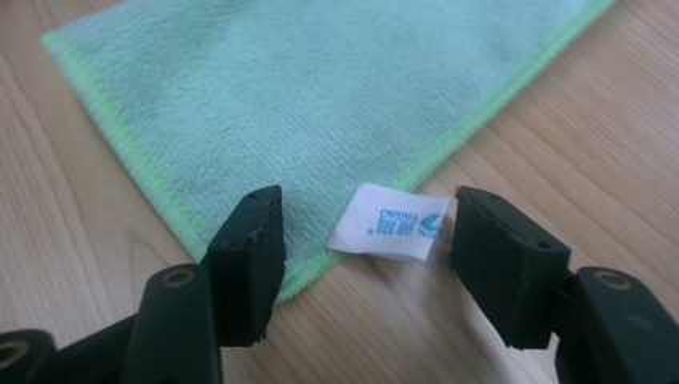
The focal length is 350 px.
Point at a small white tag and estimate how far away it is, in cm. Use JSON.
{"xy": [389, 221], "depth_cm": 9.2}
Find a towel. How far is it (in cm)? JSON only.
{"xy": [317, 96], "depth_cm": 11.4}
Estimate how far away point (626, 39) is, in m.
0.138
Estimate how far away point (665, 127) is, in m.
0.123
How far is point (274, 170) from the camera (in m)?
0.102
